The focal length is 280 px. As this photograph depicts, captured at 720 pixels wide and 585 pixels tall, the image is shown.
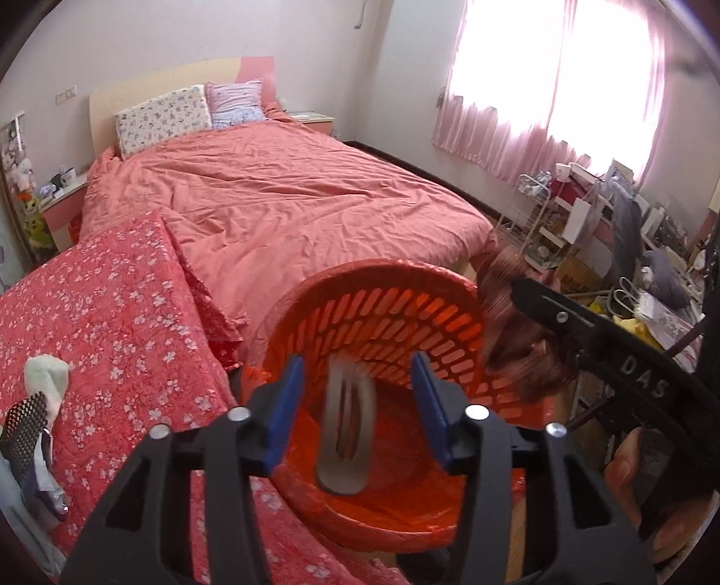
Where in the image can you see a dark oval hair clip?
(345,433)

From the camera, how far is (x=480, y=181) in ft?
6.717

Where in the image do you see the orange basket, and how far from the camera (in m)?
[397,311], 0.332 m

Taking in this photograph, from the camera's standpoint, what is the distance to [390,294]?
31.5 cm

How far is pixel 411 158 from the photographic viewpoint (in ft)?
7.953

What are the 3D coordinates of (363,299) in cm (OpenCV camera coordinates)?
(0.4, 0.8, 31.2)

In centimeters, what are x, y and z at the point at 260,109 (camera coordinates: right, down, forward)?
(-72.9, -135.2, 164.2)

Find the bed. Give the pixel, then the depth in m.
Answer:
[279, 202], 0.827 m

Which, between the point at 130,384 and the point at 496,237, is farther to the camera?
the point at 496,237

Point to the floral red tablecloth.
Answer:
[111,325]

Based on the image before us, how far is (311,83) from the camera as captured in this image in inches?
77.85

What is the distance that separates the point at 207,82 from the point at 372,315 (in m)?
2.075

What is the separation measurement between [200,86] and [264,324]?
2.010 m

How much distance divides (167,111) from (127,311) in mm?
1822

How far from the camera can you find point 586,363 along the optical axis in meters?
0.069

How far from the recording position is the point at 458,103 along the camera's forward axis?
178.3 centimetres

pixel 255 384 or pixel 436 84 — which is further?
pixel 436 84

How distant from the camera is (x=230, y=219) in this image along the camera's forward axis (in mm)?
727

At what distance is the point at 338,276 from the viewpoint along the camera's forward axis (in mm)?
273

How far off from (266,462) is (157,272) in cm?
25.2

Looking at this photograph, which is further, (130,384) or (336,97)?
(336,97)
